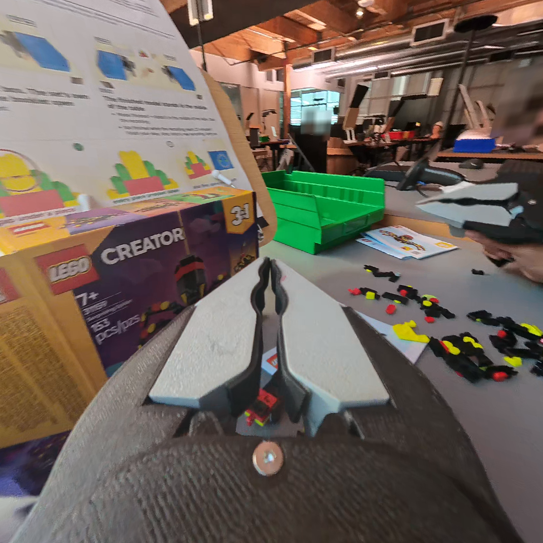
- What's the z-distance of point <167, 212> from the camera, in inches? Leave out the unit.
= 6.1
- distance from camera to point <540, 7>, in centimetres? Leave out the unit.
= 450.7
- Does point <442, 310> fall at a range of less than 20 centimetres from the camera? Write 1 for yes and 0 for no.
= 0
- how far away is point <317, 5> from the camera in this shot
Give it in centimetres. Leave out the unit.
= 502.6
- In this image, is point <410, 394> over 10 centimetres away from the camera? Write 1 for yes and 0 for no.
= 0
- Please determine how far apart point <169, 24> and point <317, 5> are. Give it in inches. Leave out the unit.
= 265.8
